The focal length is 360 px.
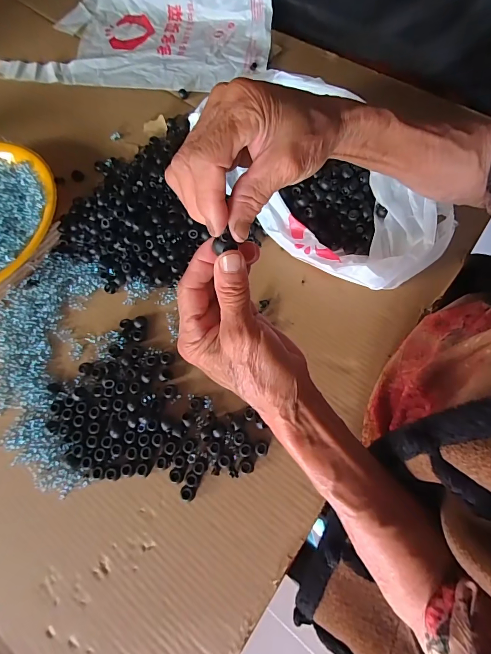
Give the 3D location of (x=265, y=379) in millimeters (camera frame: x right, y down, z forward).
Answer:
(14, 29, 224)

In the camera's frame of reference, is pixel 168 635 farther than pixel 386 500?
Yes

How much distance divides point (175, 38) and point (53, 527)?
74.0 centimetres

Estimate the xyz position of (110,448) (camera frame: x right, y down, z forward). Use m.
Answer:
(-0.139, 0.122, 0.402)

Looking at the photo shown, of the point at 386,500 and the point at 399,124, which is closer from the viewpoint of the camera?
the point at 399,124

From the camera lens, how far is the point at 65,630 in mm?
372

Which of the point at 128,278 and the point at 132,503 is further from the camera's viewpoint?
the point at 128,278

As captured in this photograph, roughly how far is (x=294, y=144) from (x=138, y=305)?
0.324 metres

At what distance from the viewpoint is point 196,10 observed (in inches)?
22.89

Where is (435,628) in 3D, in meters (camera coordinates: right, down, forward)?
(0.121, 0.184, 0.241)

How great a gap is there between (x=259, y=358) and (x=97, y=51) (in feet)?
2.223

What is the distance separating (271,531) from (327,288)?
0.266 m

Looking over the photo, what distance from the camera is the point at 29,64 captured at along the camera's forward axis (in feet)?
1.923

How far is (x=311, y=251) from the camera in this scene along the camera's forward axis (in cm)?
40.0

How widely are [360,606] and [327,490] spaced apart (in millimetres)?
188

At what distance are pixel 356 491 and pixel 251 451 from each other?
15.1cm

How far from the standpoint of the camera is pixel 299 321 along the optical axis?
0.428 m

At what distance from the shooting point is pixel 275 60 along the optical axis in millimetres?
550

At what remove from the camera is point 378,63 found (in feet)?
1.705

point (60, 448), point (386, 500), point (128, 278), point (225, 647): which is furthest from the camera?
point (128, 278)

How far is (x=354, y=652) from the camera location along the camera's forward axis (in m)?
0.360

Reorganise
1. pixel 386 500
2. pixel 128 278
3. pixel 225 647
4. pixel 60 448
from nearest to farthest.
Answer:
1. pixel 386 500
2. pixel 225 647
3. pixel 60 448
4. pixel 128 278

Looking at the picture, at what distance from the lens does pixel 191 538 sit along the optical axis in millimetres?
381
